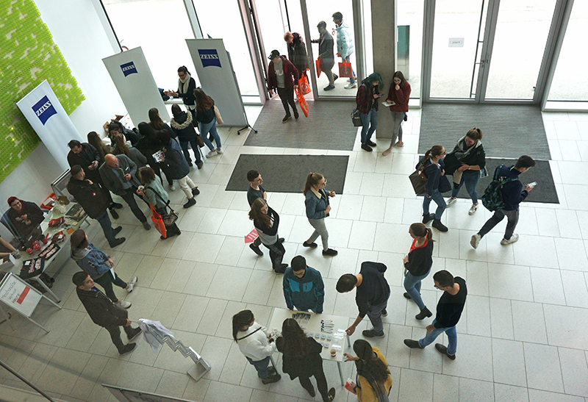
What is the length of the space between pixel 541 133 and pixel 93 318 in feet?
25.0

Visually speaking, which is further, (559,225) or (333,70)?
(333,70)

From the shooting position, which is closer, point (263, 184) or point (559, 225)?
point (559, 225)

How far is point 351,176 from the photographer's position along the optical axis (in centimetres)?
719

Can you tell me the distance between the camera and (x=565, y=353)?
4.41 metres

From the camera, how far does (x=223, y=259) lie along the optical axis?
617 cm

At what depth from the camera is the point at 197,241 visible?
655 centimetres

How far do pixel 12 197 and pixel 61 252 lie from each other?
1107 mm

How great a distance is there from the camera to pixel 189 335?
524cm

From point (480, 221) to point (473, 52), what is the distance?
12.0 ft

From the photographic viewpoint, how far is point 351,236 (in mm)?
6129

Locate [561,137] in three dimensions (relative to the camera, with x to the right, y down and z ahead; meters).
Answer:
(4.64, -1.11, 7.16)

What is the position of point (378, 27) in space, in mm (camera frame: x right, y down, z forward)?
(1392, -2845, 6789)

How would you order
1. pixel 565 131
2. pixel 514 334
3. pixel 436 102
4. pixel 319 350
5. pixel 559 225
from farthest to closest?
pixel 436 102 → pixel 565 131 → pixel 559 225 → pixel 514 334 → pixel 319 350

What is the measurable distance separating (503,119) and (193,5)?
263 inches

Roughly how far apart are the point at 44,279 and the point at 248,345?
382cm

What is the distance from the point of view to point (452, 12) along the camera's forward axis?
752 centimetres

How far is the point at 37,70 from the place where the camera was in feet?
24.1

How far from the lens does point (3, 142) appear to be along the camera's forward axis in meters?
6.65

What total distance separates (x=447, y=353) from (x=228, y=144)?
19.1ft

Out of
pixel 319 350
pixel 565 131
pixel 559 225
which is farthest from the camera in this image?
pixel 565 131

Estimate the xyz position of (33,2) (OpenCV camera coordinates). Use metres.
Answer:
(-4.56, -3.47, 7.24)
